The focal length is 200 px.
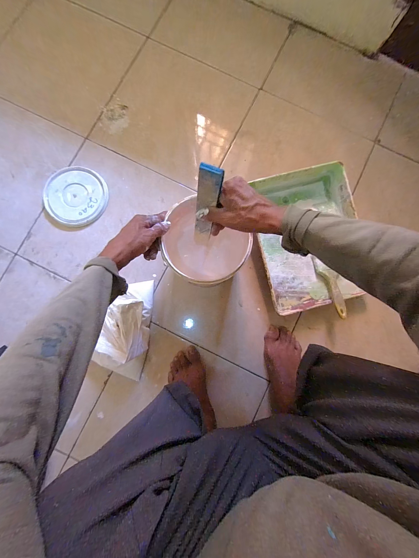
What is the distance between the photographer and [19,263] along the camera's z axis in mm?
577

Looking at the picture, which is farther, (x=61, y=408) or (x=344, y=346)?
(x=344, y=346)

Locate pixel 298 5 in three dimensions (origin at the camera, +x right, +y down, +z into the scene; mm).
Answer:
(292, -902, 672)

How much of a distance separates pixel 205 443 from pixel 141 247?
340 mm

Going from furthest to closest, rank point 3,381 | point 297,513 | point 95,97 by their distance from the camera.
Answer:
point 95,97 → point 297,513 → point 3,381

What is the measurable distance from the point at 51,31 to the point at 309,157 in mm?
933

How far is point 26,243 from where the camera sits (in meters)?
0.580

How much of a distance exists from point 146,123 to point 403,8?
801 millimetres

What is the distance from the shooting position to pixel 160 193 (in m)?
0.611

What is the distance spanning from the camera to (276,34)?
0.688 m

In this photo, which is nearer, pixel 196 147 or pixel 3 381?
pixel 3 381

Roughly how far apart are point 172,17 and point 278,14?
0.362m

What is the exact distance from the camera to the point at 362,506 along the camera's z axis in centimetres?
18.1

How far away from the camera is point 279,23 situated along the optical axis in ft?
2.290

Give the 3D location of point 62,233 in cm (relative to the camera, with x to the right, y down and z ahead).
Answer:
(-41.8, -13.0, 58.3)

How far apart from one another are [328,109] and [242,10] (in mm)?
461

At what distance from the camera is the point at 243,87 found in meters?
0.656

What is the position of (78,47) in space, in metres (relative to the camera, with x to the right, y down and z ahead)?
(-0.427, -0.758, 0.668)

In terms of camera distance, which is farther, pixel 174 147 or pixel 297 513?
pixel 174 147

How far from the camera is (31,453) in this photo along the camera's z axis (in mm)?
172

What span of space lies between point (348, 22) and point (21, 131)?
1074 millimetres

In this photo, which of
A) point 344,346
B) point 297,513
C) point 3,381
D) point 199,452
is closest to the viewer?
point 3,381

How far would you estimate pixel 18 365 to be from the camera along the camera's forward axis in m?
0.191
